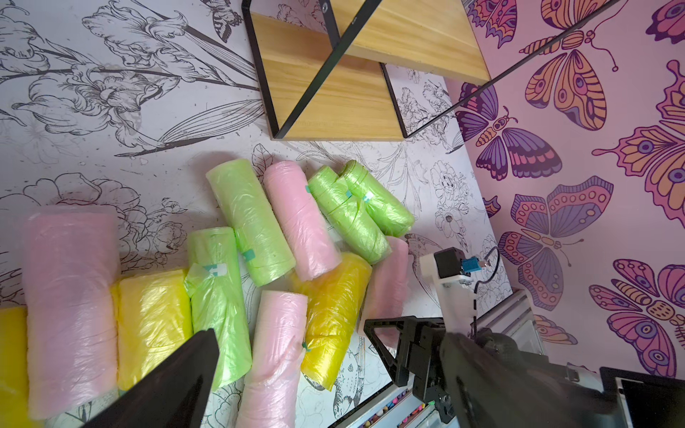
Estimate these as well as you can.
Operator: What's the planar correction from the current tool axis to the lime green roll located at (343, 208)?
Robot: The sideways and vertical offset from the gripper's axis to the lime green roll located at (343, 208) is 0.016 meters right and 0.057 meters down.
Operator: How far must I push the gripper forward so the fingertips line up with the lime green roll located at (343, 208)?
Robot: The lime green roll located at (343, 208) is 0.227 meters ahead.
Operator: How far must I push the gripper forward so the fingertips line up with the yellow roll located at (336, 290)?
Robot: The yellow roll located at (336, 290) is 0.156 meters ahead.
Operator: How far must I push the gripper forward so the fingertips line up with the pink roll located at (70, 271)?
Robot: The pink roll located at (70, 271) is 0.077 meters ahead.
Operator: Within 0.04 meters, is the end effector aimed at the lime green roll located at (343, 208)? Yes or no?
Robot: No.
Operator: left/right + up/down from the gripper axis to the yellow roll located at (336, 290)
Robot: The sideways and vertical offset from the gripper's axis to the yellow roll located at (336, 290) is 0.006 meters right and 0.125 meters down.
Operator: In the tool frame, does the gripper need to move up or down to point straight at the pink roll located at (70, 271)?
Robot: For pointing at the pink roll located at (70, 271), the required vertical shift in the gripper's own frame is down.
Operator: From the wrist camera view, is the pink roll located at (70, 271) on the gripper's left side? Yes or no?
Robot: Yes.
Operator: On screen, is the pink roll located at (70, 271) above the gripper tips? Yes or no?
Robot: Yes.
